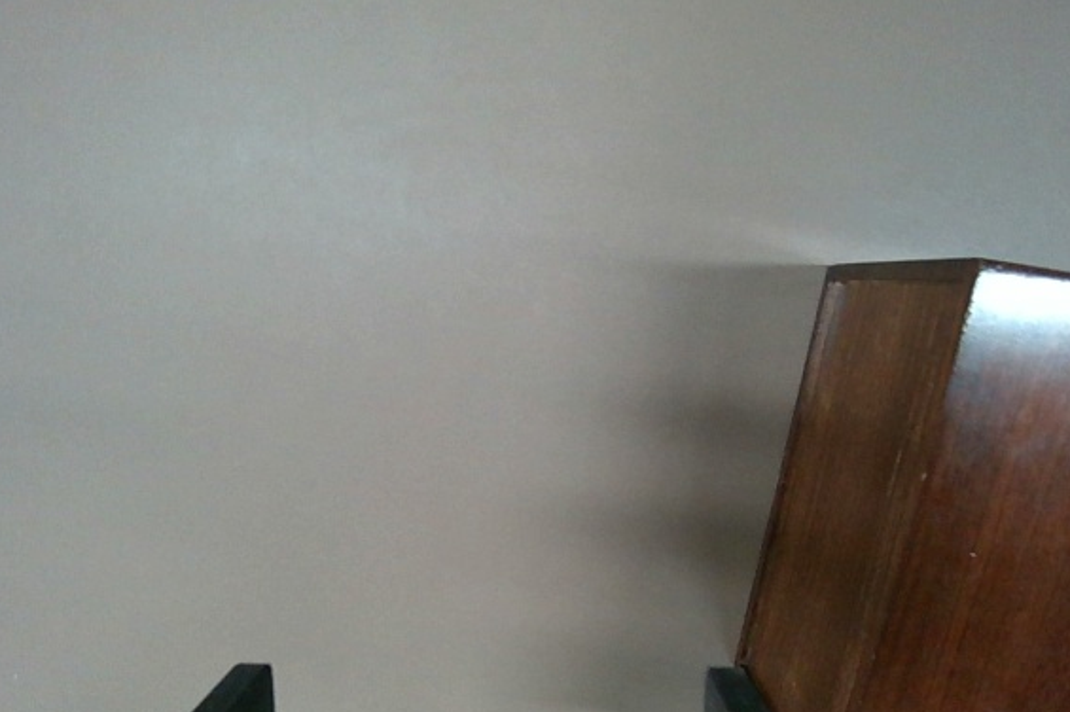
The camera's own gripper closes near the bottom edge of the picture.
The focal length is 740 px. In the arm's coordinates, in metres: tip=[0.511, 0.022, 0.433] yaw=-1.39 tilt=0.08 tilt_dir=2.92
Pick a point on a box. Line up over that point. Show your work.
Box: pixel (955, 572)
Spot straight below the gripper: (538, 418)
Error right in the image ≈ 0.229 m
Error up in the image ≈ -0.056 m
Image right, in the arm's axes = (cos(yaw), sin(yaw)) = (cos(-1.39), sin(-1.39)) = (0.180, -0.984)
Image up, in the arm's axes = (-sin(yaw), cos(yaw)) = (0.984, 0.180)
Move = error right * image right + error up * image up = 0.229 * (0.180, -0.984) + (-0.056) * (0.984, 0.180) = (-0.014, -0.235) m
Goal = tip + move = (0.511, 0.022) + (-0.014, -0.235) = (0.497, -0.213) m
Length of the move = sqrt((-0.014)^2 + (-0.235)^2) = 0.235 m
Lined up before moving (within 0.02 m)? 0.235 >= 0.02, so no
